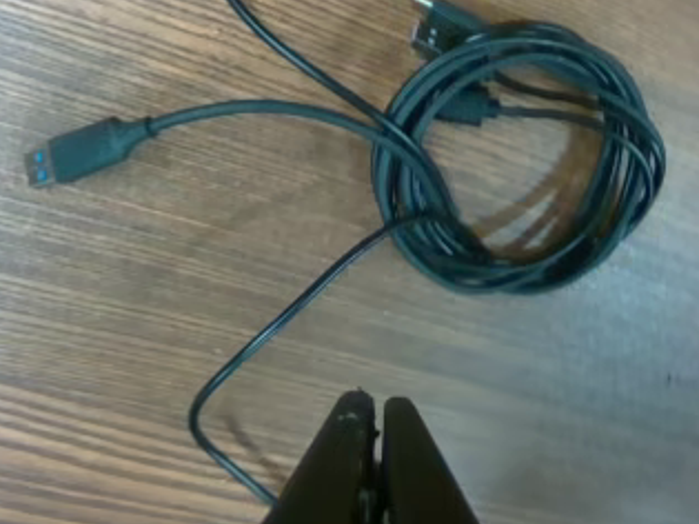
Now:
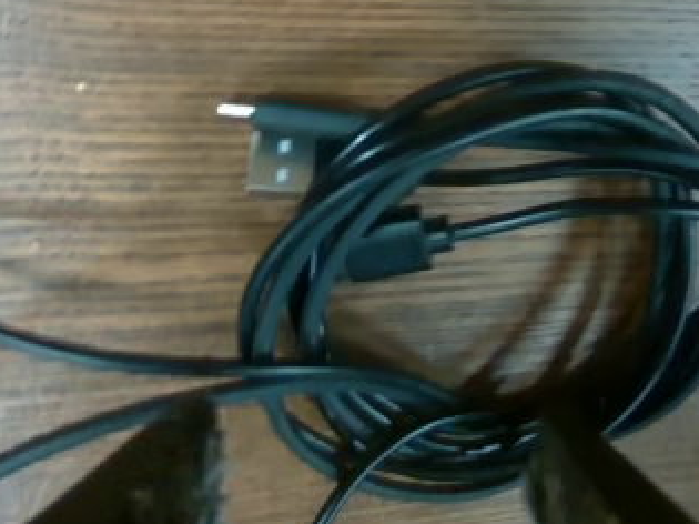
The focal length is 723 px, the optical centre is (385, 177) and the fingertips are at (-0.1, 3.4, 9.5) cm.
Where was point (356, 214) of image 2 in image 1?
[458, 75]
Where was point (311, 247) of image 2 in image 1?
[432, 84]
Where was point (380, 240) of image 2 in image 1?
[464, 99]
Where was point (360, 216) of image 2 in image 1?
[460, 78]
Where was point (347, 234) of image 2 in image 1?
[451, 87]
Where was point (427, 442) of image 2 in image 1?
[437, 238]
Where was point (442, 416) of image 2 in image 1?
[446, 222]
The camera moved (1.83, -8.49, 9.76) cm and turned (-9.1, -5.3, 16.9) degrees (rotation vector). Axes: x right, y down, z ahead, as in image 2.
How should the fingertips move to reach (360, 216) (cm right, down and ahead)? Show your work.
Same point in image 1: (460, 78)
Lens distortion: small
With the camera's turn undone = (460, 78) rotated by (9.1, 5.3, -16.9) degrees = (480, -72)
Shift in y = -72 - 216 = -288 px
Pixels from centre = -72 - 177 = -249 px
Depth = (focal length * move down - pixels from centre * move ahead) / shift = (723 * (-8.49) - (-249) * 9.76) / (-288) = (-6138.27 - (-2430.24)) / (-288) = -3708.03 / (-288) = 12.9 cm
Right of the camera = (x - centre x) * depth / focal length = (360 - 385) * 12.9 / 723 = -0.4 cm
Down from the camera = (y - centre y) * depth / focal length = (216 - 177) * 12.9 / 723 = 0.7 cm
From the fingertips = (right, down, depth) - fingertips = (-0.4, 0.7, 12.9) - (-0.1, 3.4, 9.5) = (-0.3, -2.7, 3.4) cm
Would the fingertips close on that exact spot? no
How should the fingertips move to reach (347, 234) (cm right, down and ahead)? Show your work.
Same point in image 1: (451, 87)
Lens distortion: small
With the camera's turn undone = (451, 87) rotated by (9.1, 5.3, -16.9) degrees = (474, -59)
Shift in y = -59 - 234 = -293 px
Pixels from centre = -59 - 177 = -236 px
Depth = (focal length * move down - pixels from centre * move ahead) / shift = (723 * (-8.49) - (-236) * 9.76) / (-293) = (-6138.27 - (-2303.36)) / (-293) = -3834.91 / (-293) = 13.1 cm
Right of the camera = (x - centre x) * depth / focal length = (347 - 385) * 13.1 / 723 = -0.7 cm
Down from the camera = (y - centre y) * depth / focal length = (234 - 177) * 13.1 / 723 = 1.0 cm
From the fingertips = (right, down, depth) - fingertips = (-0.7, 1.0, 13.1) - (-0.1, 3.4, 9.5) = (-0.6, -2.4, 3.6) cm
Would the fingertips close on that exact spot? no
